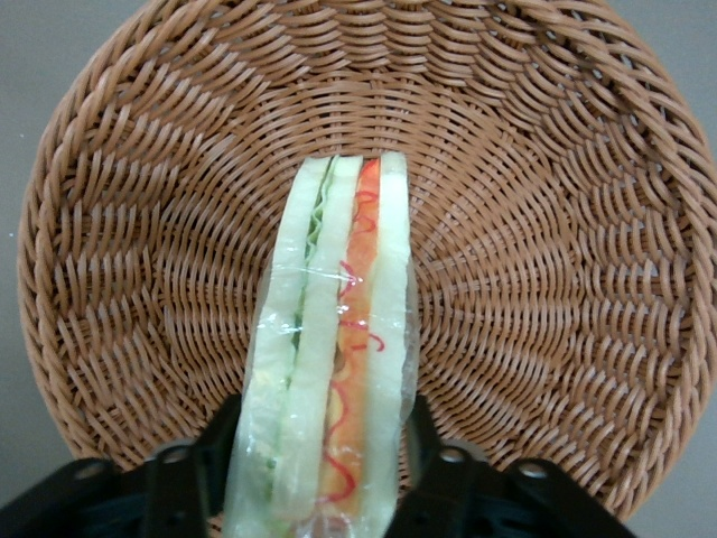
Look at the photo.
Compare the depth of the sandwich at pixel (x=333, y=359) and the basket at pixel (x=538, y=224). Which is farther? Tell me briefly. That's the basket.
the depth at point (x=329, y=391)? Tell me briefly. Depth: 5.3 inches.
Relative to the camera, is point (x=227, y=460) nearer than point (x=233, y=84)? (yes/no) Yes.
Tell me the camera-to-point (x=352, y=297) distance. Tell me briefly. Close to 5.9 inches.
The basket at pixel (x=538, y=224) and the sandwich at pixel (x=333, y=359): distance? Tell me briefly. Roughly 5.0 inches in a straight line.
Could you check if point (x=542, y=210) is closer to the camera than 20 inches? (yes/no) Yes.
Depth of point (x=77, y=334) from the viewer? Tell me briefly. Close to 7.7 inches.
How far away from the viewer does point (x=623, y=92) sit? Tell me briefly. It's roughly 6.1 inches from the lens.
